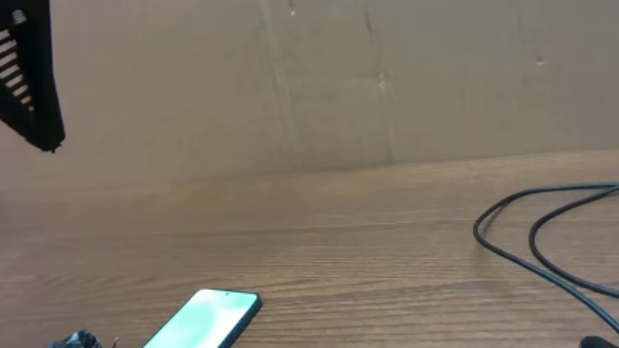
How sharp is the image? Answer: Somewhat soft and low-resolution
Can you tell me whether the point at (331, 341) or the point at (198, 53) is closer to the camera? Tell me briefly. Answer: Should be the point at (331, 341).
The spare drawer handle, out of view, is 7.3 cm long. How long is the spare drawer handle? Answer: 7.3 cm
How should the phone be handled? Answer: Grip it gently by its edges and avoid pressing on the screen.
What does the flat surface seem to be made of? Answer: Wood or wood-look laminate
